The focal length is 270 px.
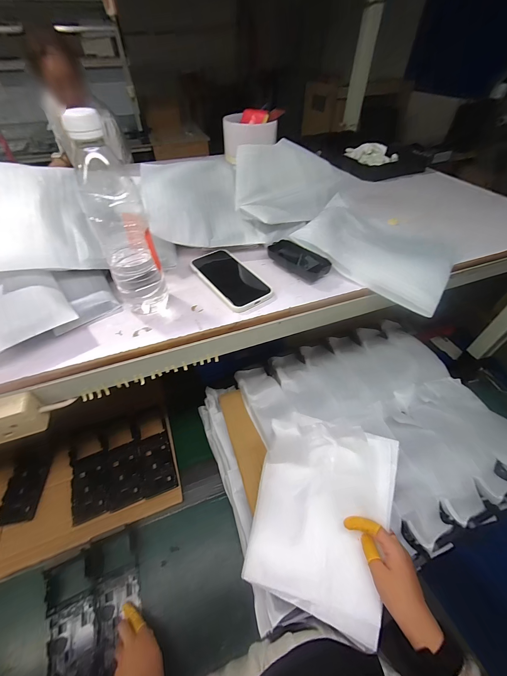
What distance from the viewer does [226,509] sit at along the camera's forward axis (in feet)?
2.067

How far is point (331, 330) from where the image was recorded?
72.5cm

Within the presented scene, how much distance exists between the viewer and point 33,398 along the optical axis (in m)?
0.341

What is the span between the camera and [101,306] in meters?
0.393

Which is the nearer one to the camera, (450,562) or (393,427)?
(393,427)

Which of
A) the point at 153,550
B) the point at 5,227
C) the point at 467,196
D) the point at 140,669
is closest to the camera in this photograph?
the point at 5,227

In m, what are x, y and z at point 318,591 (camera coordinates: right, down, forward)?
(0.095, 0.371, 0.396)

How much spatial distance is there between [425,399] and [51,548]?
88.5 centimetres

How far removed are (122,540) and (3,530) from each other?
0.944 ft

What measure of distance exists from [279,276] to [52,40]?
137.8 centimetres

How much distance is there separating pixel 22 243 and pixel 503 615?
4.754 feet

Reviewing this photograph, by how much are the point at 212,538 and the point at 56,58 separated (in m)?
1.687

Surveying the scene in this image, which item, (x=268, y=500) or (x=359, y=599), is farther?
(x=268, y=500)

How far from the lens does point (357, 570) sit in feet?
1.288

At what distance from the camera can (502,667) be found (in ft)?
2.592

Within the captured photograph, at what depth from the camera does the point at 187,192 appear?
1.610ft

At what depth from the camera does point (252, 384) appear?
664 mm

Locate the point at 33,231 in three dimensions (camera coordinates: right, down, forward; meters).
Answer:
(-0.307, -0.148, 0.379)

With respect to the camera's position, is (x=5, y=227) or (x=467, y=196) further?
(x=467, y=196)

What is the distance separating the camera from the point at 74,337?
37.2 centimetres

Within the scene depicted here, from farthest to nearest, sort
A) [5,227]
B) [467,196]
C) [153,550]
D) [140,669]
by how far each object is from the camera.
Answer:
[467,196], [153,550], [140,669], [5,227]

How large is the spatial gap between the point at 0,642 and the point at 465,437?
1.002 m

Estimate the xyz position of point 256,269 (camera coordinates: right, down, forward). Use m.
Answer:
(0.005, -0.116, 0.459)
